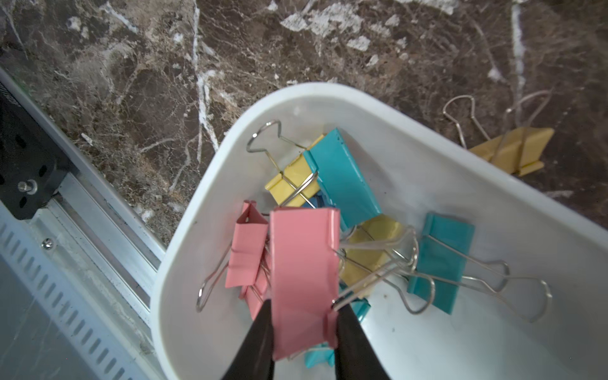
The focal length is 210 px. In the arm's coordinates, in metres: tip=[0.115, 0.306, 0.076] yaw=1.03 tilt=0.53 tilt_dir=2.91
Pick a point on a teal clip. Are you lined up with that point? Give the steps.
Teal clip: pixel (345, 189)
Going straight down, the gripper lands at: (302, 312)
Error right in the image ≈ 0.019 m
Error up in the image ≈ 0.052 m
Image right, in the arm's axes = (cos(yaw), sin(yaw)) = (cos(1.03), sin(1.03)) = (0.515, 0.857)
Image up, in the arm's axes = (-sin(yaw), cos(yaw)) = (-0.857, 0.515)
Move = error right · image right + error up · image up = 0.019 · (0.515, 0.857) + 0.052 · (-0.857, 0.515) = (-0.035, 0.043) m
Goal = tip + move = (0.115, 0.306) + (-0.035, 0.043) = (0.080, 0.349) m
Distance to move = √((-0.035)² + 0.043²) = 0.055 m
Lined up (within 0.02 m)? 0.055 ≥ 0.02, so no
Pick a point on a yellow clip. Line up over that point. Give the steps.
Yellow clip: pixel (296, 172)
Going straight down, the gripper lands at: (302, 312)
Error right in the image ≈ -0.012 m
Error up in the image ≈ 0.063 m
Image right, in the arm's axes = (cos(yaw), sin(yaw)) = (cos(1.03), sin(1.03)) = (0.515, 0.857)
Image up, in the arm's axes = (-sin(yaw), cos(yaw)) = (-0.857, 0.515)
Move = error right · image right + error up · image up = -0.012 · (0.515, 0.857) + 0.063 · (-0.857, 0.515) = (-0.060, 0.022) m
Goal = tip + move = (0.115, 0.306) + (-0.060, 0.022) = (0.055, 0.328) m
Distance to move = √((-0.060)² + 0.022²) = 0.064 m
Already lined up (within 0.02 m)? 0.064 ≥ 0.02, so no
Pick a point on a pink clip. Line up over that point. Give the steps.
Pink clip: pixel (305, 305)
Going straight down, the gripper lands at: (302, 312)
Error right in the image ≈ 0.003 m
Error up in the image ≈ 0.010 m
Image right, in the arm's axes = (cos(yaw), sin(yaw)) = (cos(1.03), sin(1.03)) = (0.515, 0.857)
Image up, in the arm's axes = (-sin(yaw), cos(yaw)) = (-0.857, 0.515)
Move = error right · image right + error up · image up = 0.003 · (0.515, 0.857) + 0.010 · (-0.857, 0.515) = (-0.007, 0.008) m
Goal = tip + move = (0.115, 0.306) + (-0.007, 0.008) = (0.108, 0.314) m
Distance to move = √((-0.007)² + 0.008²) = 0.011 m
Already lined up (within 0.02 m)? 0.011 < 0.02, so yes
